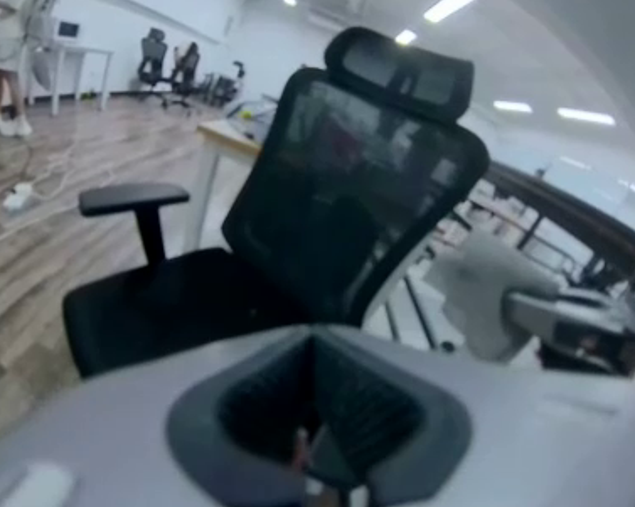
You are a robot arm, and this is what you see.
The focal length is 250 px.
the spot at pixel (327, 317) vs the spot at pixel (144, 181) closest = The spot at pixel (327, 317)
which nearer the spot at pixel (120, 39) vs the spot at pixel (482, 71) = The spot at pixel (120, 39)
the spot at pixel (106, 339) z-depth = 15.2 inches
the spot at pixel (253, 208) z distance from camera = 24.8 inches
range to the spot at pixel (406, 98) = 18.5 inches
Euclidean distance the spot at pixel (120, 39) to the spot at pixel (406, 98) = 167.8 inches
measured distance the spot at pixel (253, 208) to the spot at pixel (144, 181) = 57.8 inches
